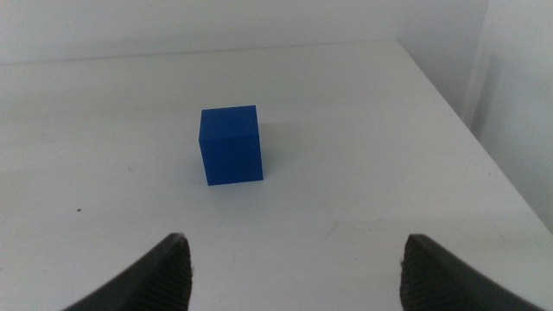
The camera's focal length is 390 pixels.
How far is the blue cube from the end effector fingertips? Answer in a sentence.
It measures 8.8 inches.
